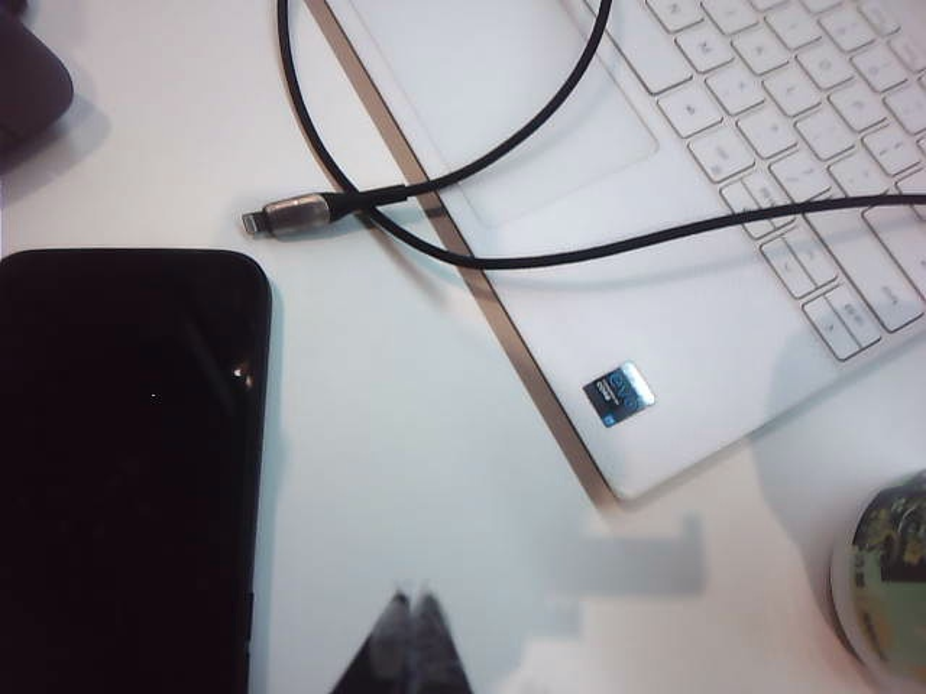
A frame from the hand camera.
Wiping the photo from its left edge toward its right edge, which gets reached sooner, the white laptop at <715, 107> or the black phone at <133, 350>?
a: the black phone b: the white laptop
a
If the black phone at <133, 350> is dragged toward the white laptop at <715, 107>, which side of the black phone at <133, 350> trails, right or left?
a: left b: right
a
